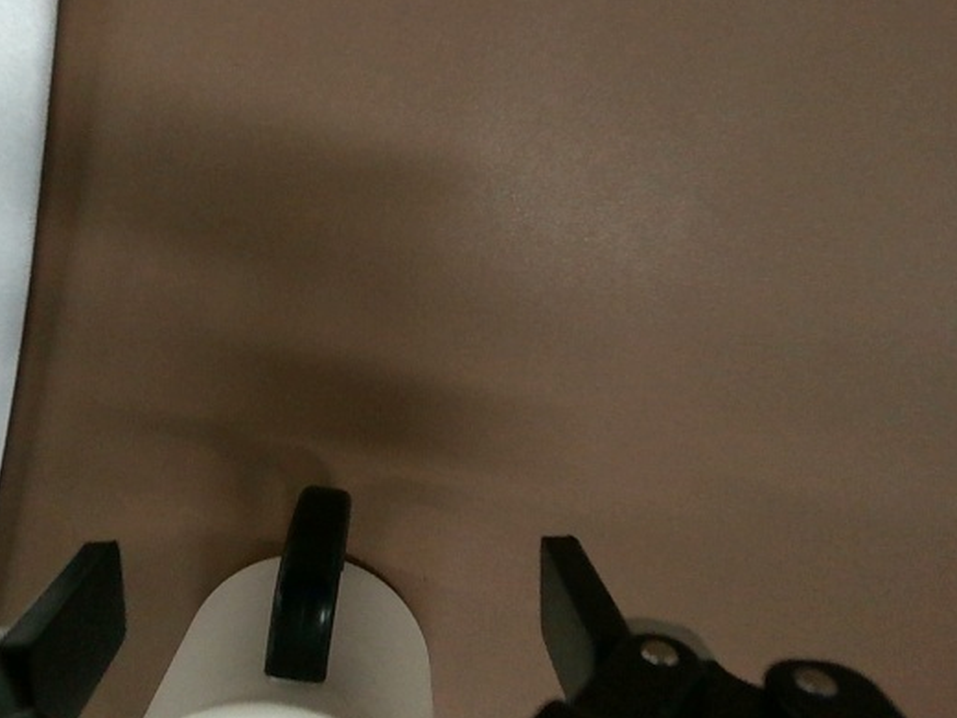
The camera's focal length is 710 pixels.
What's the biggest dimension of the glossy black handle? Answer in m.
0.052m.
Say how far the glossy black handle at pixel column 308, row 602 is from the white mug at pixel column 293, row 667. Answer in m.
0.016m.
How wide must the gripper open to fit around the glossy black handle? Answer in m.
0.017m.
distance from camera to the white mug? Answer in m.
0.181m.
So how far away from us is the glossy black handle in this picture? Answer in m.
0.187m.
